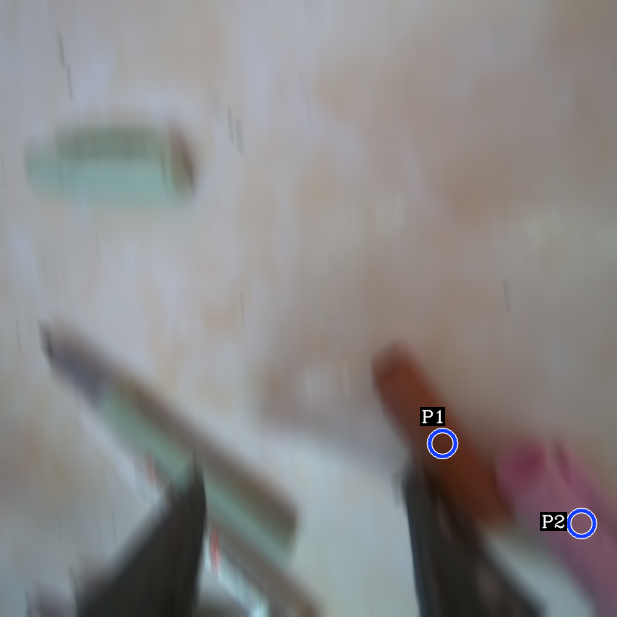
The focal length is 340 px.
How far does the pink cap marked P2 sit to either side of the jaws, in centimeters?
6.2 to the right

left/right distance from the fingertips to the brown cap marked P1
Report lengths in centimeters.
3.4 to the right

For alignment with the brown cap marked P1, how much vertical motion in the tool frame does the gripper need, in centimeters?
1.9 up

